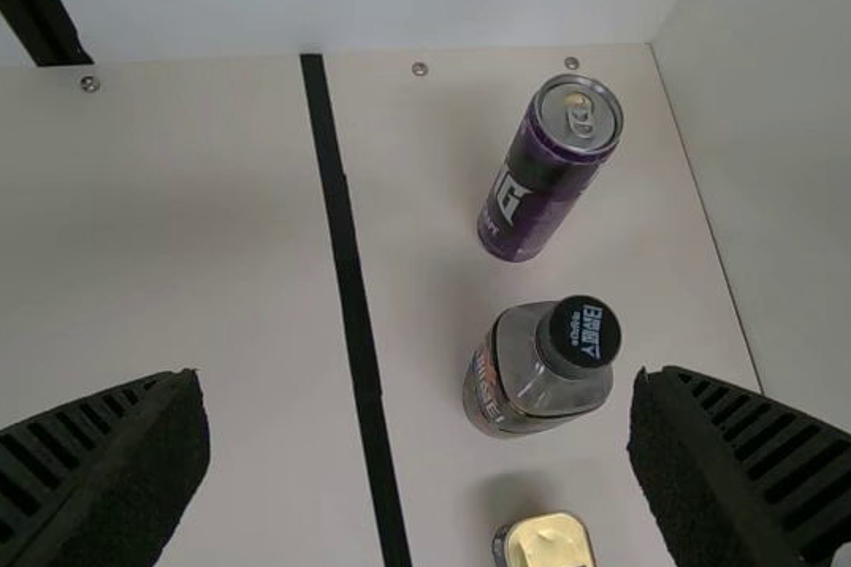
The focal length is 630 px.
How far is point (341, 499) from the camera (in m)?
0.419
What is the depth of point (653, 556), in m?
0.448
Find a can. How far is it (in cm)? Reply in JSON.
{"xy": [569, 129], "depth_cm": 35.6}
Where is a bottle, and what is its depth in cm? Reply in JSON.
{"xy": [538, 374], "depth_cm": 32.6}
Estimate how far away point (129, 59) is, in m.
0.478
